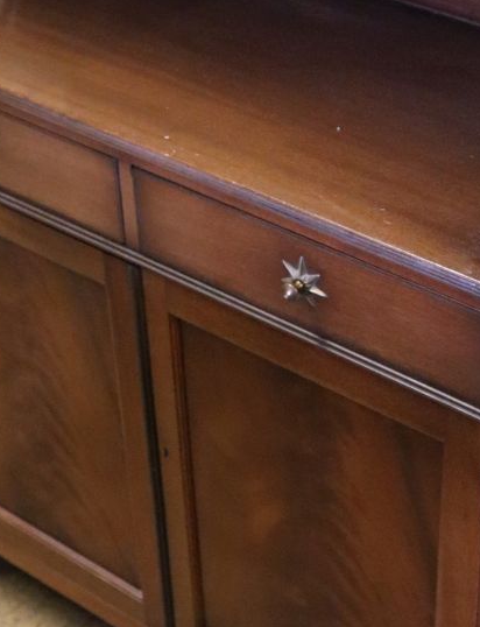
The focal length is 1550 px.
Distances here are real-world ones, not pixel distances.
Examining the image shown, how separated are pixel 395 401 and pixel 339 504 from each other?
198 mm

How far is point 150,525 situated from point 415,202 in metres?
0.62

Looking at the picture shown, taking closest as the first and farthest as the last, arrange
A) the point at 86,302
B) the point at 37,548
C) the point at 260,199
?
the point at 260,199 → the point at 86,302 → the point at 37,548

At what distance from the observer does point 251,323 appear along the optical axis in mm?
1592

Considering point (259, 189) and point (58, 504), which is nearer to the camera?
point (259, 189)

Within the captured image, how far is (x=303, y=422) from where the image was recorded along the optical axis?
163cm

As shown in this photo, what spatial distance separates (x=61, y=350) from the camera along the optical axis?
186 cm

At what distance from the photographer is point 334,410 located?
159 cm

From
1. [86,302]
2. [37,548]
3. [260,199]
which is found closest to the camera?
[260,199]

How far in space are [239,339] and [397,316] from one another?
23 cm

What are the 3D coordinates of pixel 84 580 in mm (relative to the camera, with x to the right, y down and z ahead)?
(-203, 348, 2060)

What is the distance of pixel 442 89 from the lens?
63.3 inches

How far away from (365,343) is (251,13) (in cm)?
47

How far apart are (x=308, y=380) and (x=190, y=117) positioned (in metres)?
0.30

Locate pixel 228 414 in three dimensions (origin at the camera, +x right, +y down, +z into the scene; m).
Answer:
(-0.01, 0.11, 1.70)

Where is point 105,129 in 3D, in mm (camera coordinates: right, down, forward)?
(-138, -188, 1583)

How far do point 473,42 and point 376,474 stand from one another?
48 centimetres

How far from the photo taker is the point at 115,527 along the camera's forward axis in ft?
6.44

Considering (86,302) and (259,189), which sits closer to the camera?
(259,189)

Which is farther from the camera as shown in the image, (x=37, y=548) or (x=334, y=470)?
(x=37, y=548)

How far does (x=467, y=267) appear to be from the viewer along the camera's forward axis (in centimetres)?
137

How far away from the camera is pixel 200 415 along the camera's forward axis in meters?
1.74

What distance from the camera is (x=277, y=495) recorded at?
1.72 meters
